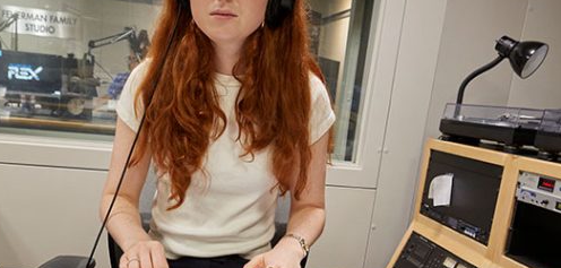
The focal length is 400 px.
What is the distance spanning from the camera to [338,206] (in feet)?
6.04

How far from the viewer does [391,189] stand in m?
1.89

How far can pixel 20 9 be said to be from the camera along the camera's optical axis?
1582 millimetres

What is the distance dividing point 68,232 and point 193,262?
3.07 ft

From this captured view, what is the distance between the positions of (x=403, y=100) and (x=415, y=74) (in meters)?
0.12

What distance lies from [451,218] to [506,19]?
996mm

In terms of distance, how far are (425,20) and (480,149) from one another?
0.67 metres

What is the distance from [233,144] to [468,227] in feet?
2.92

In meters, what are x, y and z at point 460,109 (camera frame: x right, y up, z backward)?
(0.70, 0.10, -1.68)

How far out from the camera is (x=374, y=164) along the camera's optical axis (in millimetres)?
1853

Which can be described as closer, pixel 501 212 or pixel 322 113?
pixel 322 113

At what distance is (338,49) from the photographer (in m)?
1.93

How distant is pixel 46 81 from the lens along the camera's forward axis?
1.66 meters

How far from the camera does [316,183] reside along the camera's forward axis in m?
1.07

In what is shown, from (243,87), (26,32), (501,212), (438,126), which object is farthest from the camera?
(438,126)

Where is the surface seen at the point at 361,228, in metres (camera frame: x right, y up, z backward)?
(0.36, -0.44, -1.87)

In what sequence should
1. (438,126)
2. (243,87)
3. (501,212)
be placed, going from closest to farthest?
(243,87) < (501,212) < (438,126)

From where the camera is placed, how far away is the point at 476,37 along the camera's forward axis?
189 centimetres

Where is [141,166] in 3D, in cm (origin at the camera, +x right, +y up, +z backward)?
(-35, -8, -96)

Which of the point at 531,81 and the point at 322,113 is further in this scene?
the point at 531,81

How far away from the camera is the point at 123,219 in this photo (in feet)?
2.75

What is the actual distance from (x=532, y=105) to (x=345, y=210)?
1.00 meters

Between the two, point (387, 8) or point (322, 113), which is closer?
point (322, 113)
